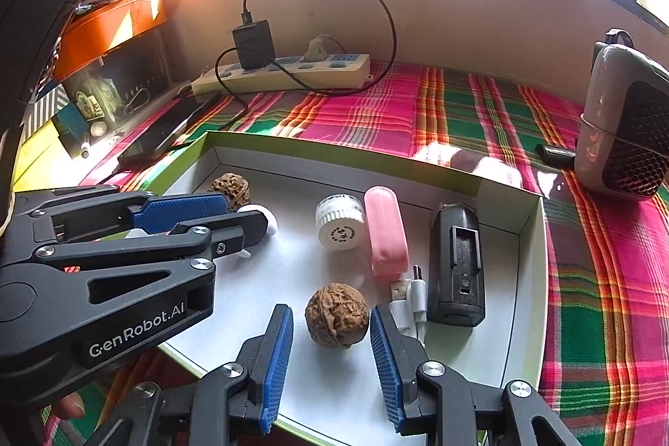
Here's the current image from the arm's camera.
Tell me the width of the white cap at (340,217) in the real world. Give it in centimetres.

2.5 centimeters

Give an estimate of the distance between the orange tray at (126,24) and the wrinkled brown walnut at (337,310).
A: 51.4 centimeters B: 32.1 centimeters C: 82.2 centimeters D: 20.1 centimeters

A: 51.4 centimeters

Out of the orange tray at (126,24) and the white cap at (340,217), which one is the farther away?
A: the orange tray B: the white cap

A: the orange tray

